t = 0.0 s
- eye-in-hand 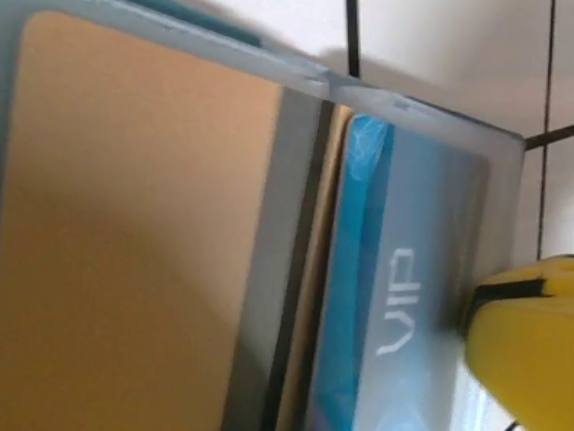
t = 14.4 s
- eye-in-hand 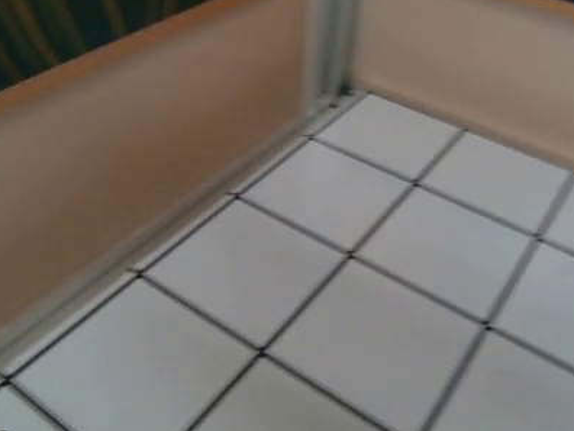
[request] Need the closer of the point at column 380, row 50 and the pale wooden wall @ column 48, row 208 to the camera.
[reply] The pale wooden wall @ column 48, row 208.
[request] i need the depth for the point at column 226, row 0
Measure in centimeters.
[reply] Around 44.2 cm.
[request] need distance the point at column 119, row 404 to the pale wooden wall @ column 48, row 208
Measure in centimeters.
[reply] Around 13.6 cm.
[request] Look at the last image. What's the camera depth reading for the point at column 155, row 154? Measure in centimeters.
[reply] Around 42.7 cm.
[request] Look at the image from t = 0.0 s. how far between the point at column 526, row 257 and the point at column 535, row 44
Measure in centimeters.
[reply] Around 6.6 cm.
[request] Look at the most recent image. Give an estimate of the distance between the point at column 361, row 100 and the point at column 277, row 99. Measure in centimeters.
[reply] Around 7.9 cm.
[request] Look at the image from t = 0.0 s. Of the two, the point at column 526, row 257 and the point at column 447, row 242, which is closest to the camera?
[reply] The point at column 447, row 242.
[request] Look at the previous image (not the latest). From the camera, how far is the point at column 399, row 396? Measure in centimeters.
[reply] Around 11.3 cm.
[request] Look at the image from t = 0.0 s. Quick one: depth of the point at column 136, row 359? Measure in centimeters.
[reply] Around 7.3 cm.
